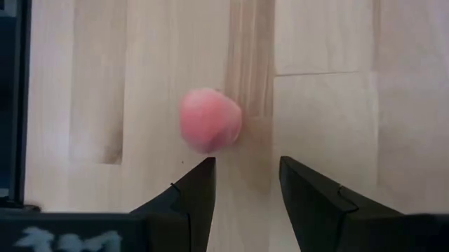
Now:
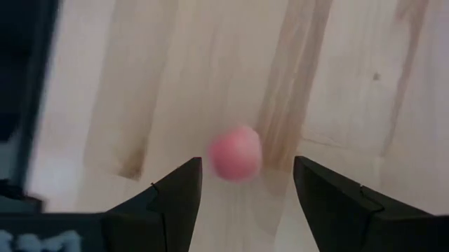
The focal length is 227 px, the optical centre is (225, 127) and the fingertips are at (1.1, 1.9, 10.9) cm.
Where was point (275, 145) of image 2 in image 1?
[249, 92]
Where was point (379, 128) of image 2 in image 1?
[363, 39]
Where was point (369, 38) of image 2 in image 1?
out of view
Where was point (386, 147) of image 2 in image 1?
[377, 57]
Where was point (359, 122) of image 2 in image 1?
[337, 44]
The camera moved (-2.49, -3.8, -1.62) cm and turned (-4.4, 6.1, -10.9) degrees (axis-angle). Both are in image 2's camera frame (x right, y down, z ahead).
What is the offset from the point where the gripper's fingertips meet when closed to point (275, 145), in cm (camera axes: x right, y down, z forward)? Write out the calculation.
Same point in image 1: (249, 92)
Lens distortion: small
With the camera's turn undone = (249, 92) rotated by (4.4, -6.1, 10.9) degrees = (233, 77)
Shift in y = 77 − 145 = -68 px
Pixels from centre = 77 − 127 = -50 px
Depth = (focal length × move down − pixels from centre × move ahead) ÷ shift = (227 × (-3.8) − (-50) × (-1.62)) ÷ (-68) = (-862.6 − 81) ÷ (-68) = -943.6 ÷ (-68) = 13.9 cm
Right of the camera = (x − centre x) × depth ÷ focal length = (275 − 225) × 13.9 ÷ 227 = 3.1 cm
Down from the camera = (y − centre y) × depth ÷ focal length = (145 − 127) × 13.9 ÷ 227 = 1.1 cm
From the fingertips = (right, down, depth) − fingertips = (3.1, 1.1, 13.9) − (1.1, 1.9, 10.9) = (2.0, -0.8, 3.0) cm
Is that point where the fingertips would close? no
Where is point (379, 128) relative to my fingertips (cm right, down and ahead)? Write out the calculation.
Same point in image 1: (363, 39)
Lens distortion: small
With the camera's turn undone = (363, 39) rotated by (4.4, -6.1, 10.9) degrees = (350, 49)
Shift in y = 49 − 128 = -79 px
Pixels from centre = 49 − 127 = -78 px
Depth = (focal length × move down − pixels from centre × move ahead) ÷ shift = (227 × (-3.8) − (-78) × (-1.62)) ÷ (-79) = (-862.6 − 126.36) ÷ (-79) = -988.96 ÷ (-79) = 12.5 cm
Right of the camera = (x − centre x) × depth ÷ focal length = (379 − 225) × 12.5 ÷ 227 = 8.5 cm
Down from the camera = (y − centre y) × depth ÷ focal length = (128 − 127) × 12.5 ÷ 227 = 0.1 cm
From the fingertips = (right, down, depth) − fingertips = (8.5, 0.1, 12.5) − (1.1, 1.9, 10.9) = (7.4, -1.8, 1.6) cm
Is that point where the fingertips would close? no
